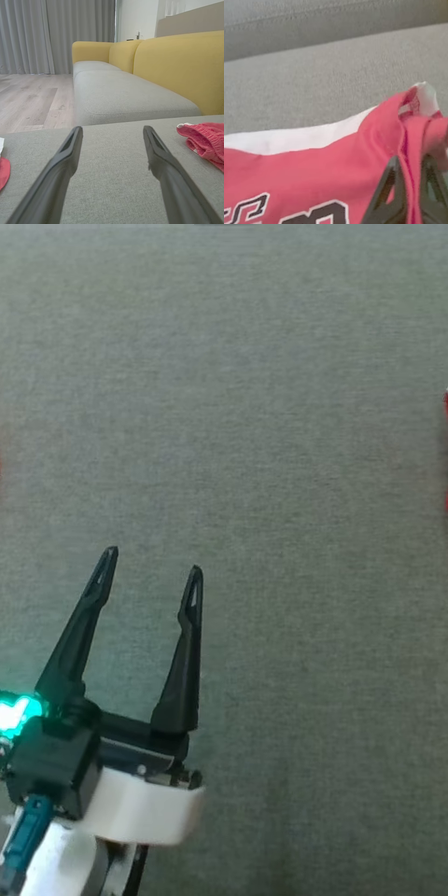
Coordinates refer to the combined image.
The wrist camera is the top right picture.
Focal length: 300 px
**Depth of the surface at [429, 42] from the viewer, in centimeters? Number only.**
28.5

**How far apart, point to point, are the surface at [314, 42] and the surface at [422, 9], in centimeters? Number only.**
16.3

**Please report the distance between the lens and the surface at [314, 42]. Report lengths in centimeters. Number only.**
45.6

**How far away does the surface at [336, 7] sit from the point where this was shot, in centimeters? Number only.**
44.0

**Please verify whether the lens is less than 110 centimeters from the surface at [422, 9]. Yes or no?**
yes

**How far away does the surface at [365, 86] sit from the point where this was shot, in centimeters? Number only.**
24.9

